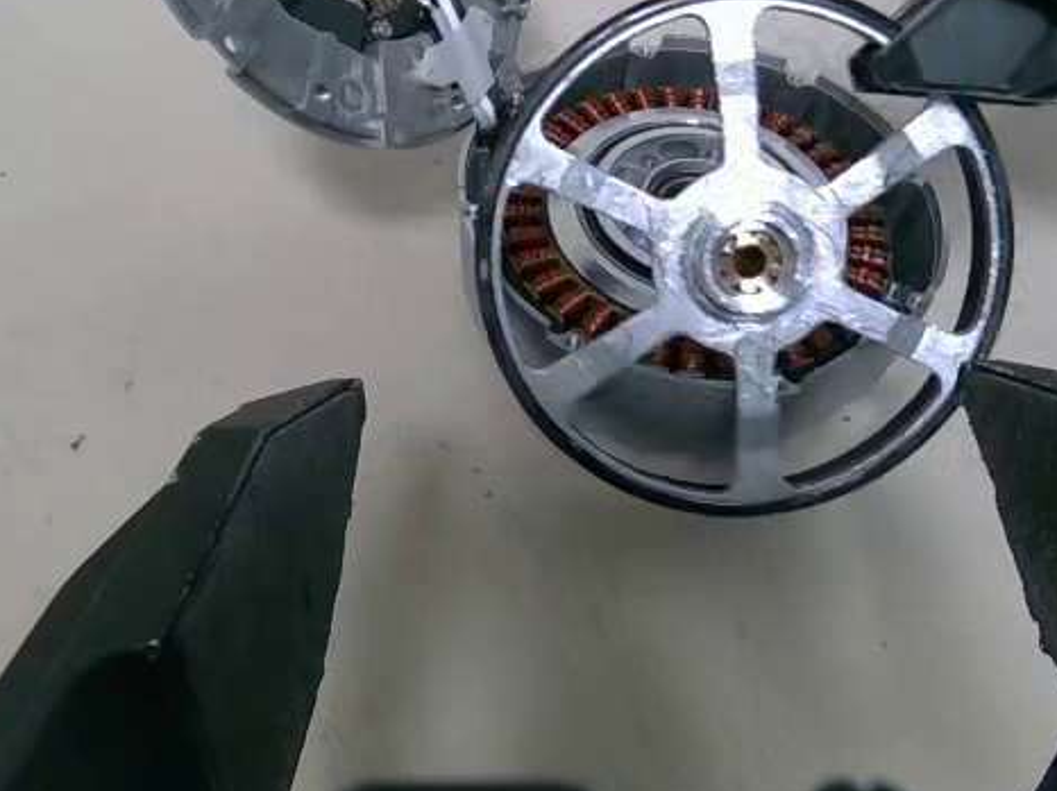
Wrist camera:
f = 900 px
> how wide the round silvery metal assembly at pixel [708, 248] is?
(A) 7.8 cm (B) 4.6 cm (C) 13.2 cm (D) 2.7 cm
A
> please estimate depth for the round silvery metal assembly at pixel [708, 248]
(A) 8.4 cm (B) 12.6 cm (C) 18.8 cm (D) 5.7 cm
B
